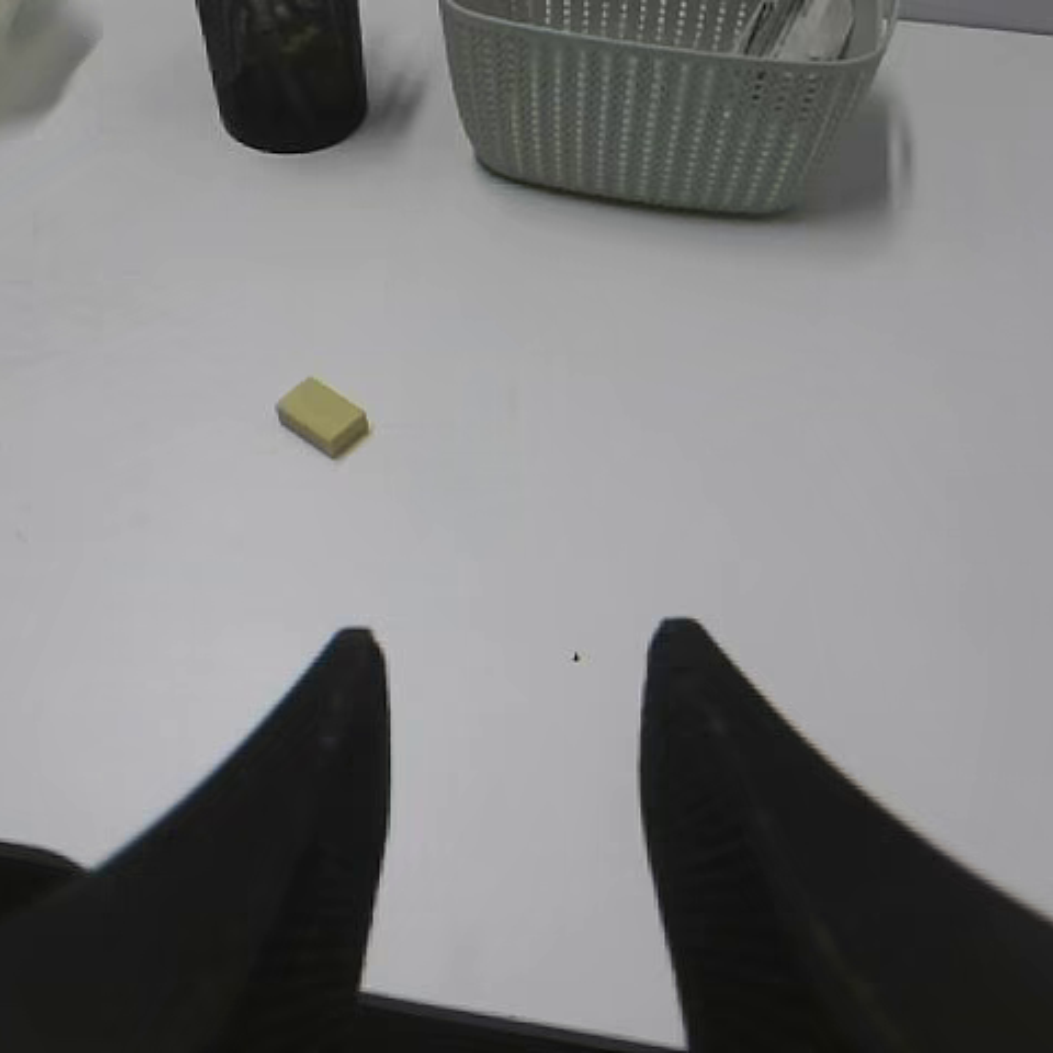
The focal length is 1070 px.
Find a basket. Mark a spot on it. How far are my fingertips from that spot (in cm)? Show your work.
Where the fingertips would meet: pixel (523, 712), depth: about 12.1 cm
Basket: pixel (632, 99), depth: about 45.6 cm
Ahead = object depth - fingertip depth = 45.6 - 12.1 = 33.5 cm
Right of the fingertips: about 4.3 cm
Down from the fingertips: about -18.9 cm
Distance = sqrt(ahead^2 + right^2 + down^2) = sqrt(33.5^2 + 4.3^2 + (-18.9)^2) = 38.7 cm
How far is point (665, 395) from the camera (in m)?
0.438
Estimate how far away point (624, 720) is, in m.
0.351
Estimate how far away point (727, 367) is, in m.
0.448
